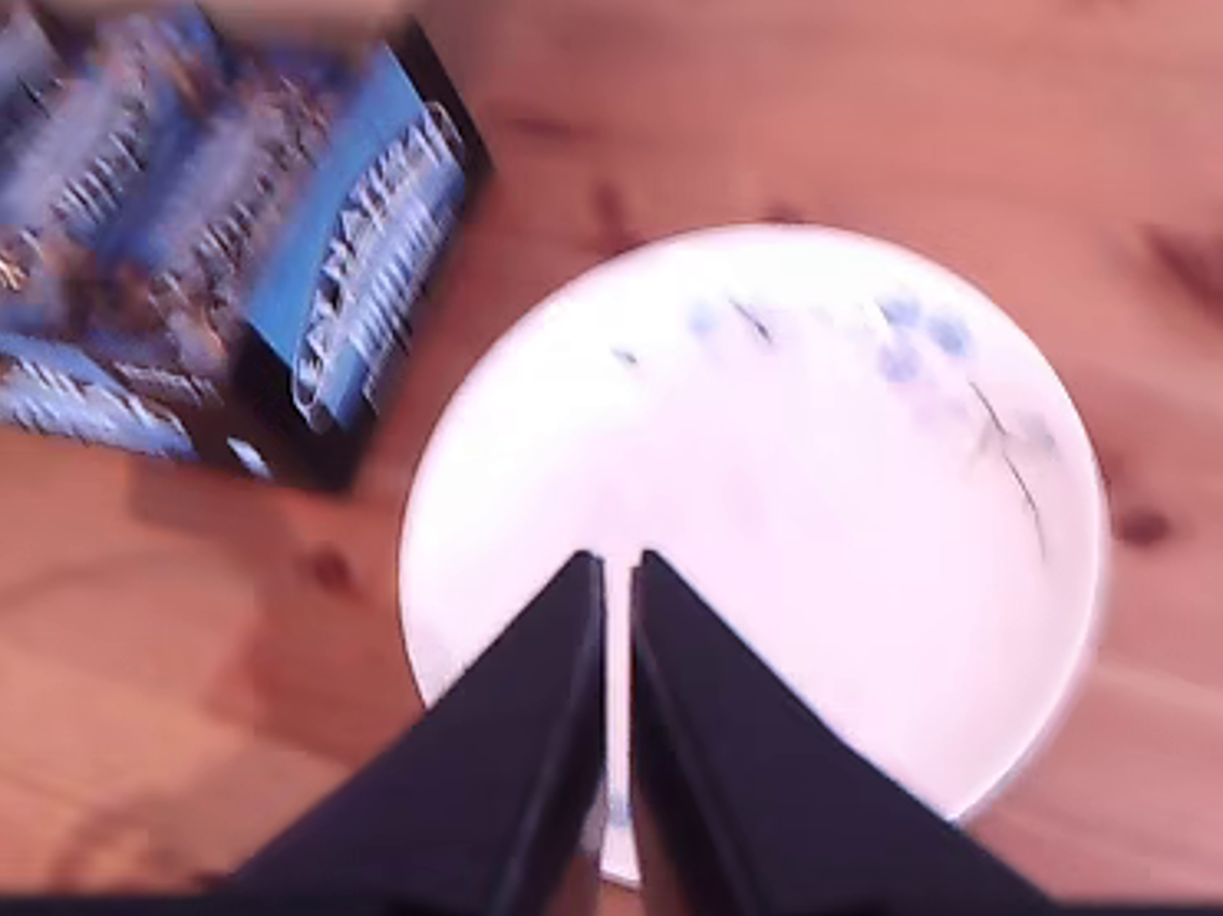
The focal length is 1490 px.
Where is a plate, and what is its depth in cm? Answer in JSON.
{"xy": [792, 410], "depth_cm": 45.2}
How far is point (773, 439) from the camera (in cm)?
44.8
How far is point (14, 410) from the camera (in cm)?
51.9
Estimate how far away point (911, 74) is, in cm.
52.2
